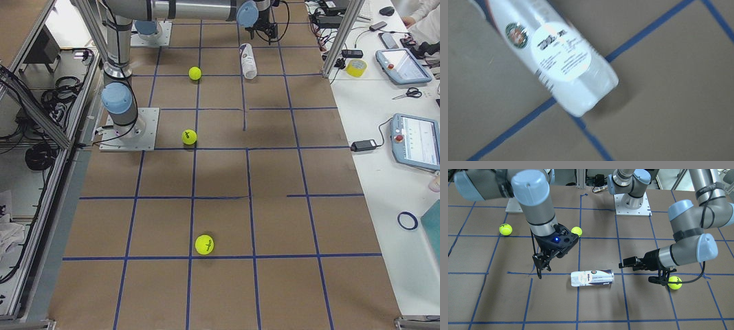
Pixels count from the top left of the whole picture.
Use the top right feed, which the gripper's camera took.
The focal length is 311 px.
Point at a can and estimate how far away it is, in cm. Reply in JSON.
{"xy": [536, 33], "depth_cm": 33.9}
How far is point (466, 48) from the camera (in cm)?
40.6
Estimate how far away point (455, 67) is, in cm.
40.4
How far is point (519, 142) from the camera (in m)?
0.408
